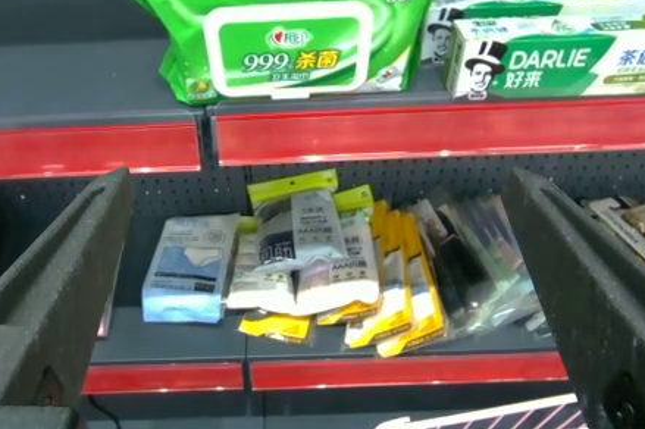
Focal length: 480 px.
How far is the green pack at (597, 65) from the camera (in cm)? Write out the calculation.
Actual size ~ 6.3 cm
Edges: (596, 16), (599, 95)
Apparent size = sqrt((599 - 596)**2 + (95 - 16)**2) = 79 px
Depth = focal length * actual size / apparent size = 480 * 6.3 / 79 = 38.3 cm
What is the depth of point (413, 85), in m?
0.41
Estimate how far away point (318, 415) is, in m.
0.98
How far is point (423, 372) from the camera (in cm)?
77.3
